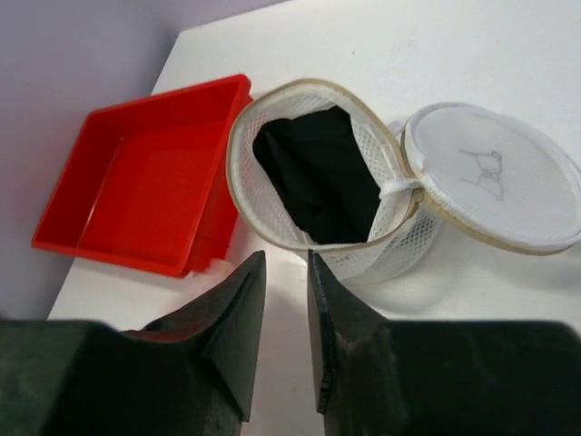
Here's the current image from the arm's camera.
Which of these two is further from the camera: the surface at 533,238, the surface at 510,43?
The surface at 510,43 lies farther out.
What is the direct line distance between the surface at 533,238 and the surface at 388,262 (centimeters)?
11.6 cm or so.
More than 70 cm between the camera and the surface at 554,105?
No.
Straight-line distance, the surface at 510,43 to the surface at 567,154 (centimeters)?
I get 15.2 cm.
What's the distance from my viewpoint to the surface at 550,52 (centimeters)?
36.4 cm from the camera.
